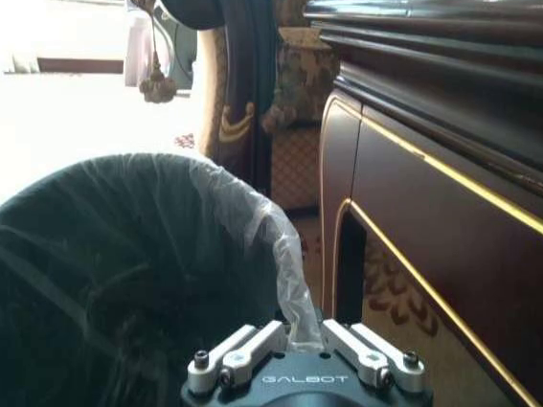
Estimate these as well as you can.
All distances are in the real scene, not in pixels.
### I'd like to know the distance between the spot at pixel (509, 232) and the spot at pixel (428, 111). Reply in plain English.
It's about 11.8 centimetres.

### I'd like to know the distance between the spot at pixel (421, 216) and the spot at pixel (214, 235). Reply in plain English.
It's about 22.0 centimetres.

### I'd like to know the distance between the spot at pixel (486, 229) and the spot at pixel (245, 99). Reply in plain English.
It's about 70.6 centimetres.

### What's the distance from my viewpoint to the spot at pixel (245, 99)? Reply in plain English.
Depth: 87.2 centimetres.

### How much more depth does the spot at pixel (428, 111) have than the spot at pixel (509, 232)? Reply in plain English.
The spot at pixel (428, 111) sits 7.6 centimetres further back.

